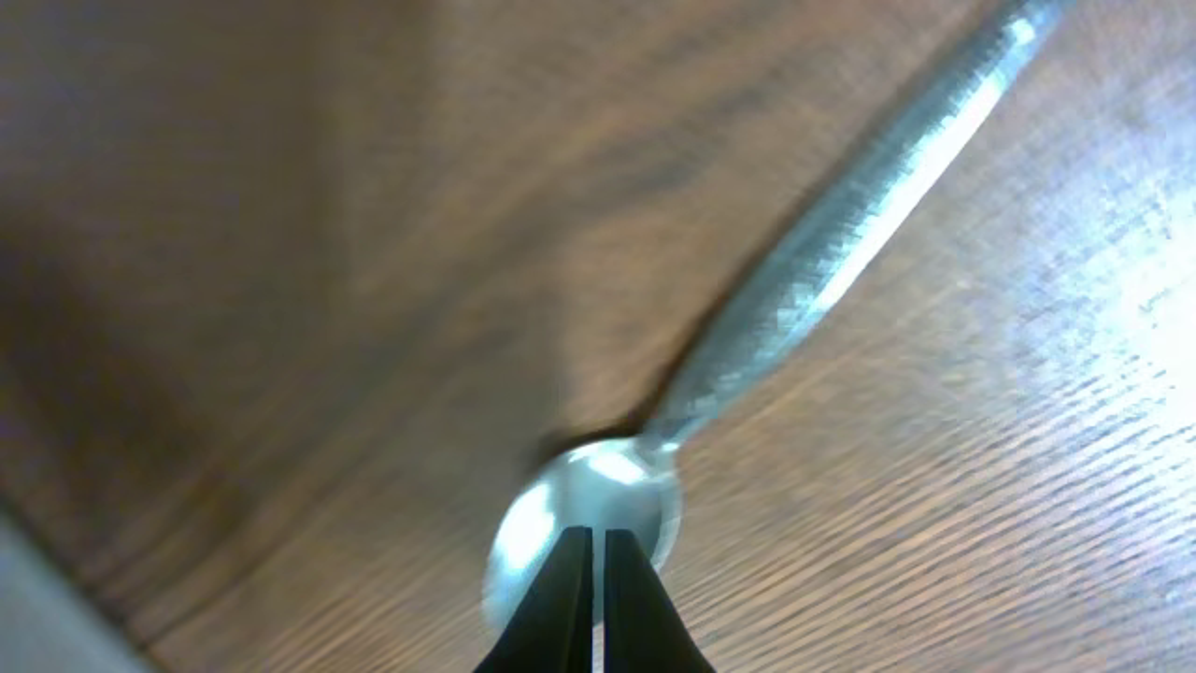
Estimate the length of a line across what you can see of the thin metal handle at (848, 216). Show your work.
Real span: about 1.2 cm
Opposite edges: (823, 195), (883, 245)
Span in the image = sqrt((883 - 823)^2 + (245 - 195)^2) = 78 px
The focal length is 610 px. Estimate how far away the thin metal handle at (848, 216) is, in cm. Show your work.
Distance from the camera = focal length * real span / span in the image = 610 * 1.2 / 78 = 9.4 cm
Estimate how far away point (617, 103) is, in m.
0.096
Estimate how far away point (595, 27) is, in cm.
9.3
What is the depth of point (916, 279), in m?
0.094
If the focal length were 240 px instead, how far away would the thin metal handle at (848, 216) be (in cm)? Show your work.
Distance from the camera = focal length * real span / span in the image = 240 * 1.2 / 78 = 3.7 cm
